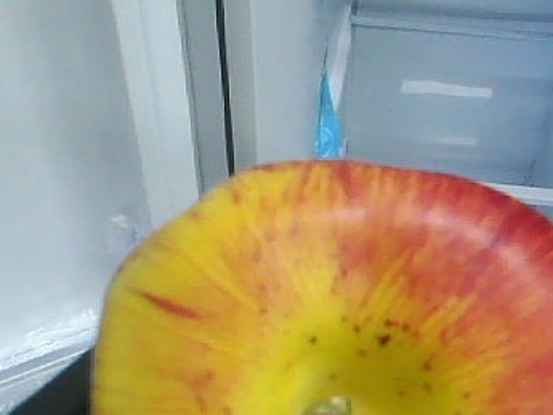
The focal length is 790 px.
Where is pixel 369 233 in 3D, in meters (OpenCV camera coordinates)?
(0.011, 0.003, 0.089)

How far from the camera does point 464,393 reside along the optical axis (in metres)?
0.09

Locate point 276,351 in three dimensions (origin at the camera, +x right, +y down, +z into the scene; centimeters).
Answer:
(0.0, 1.6, 8.7)

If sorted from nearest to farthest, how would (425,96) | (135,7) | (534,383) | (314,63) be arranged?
(534,383) → (135,7) → (314,63) → (425,96)

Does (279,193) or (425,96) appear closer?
(279,193)

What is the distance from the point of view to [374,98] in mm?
1037

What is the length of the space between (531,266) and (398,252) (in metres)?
0.01

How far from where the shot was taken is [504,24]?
3.108 ft

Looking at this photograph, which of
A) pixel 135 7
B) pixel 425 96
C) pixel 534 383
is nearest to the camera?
pixel 534 383

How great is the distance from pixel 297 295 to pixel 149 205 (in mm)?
383

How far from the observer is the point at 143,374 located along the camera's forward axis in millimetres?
86

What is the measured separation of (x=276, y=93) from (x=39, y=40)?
0.19 metres

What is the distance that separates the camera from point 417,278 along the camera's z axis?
8.7 centimetres

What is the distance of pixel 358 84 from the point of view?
1.02 meters

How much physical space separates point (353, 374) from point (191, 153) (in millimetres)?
388

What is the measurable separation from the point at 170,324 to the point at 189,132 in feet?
1.24

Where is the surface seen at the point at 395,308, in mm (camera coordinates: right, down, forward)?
(13, 11, 87)

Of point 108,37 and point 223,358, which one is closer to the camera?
point 223,358

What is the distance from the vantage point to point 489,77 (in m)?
0.99

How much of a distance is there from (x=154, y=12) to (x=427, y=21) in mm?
632

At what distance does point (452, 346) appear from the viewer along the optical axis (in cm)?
8.5

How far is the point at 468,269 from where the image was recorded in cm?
8.7

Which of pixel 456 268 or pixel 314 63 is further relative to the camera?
pixel 314 63
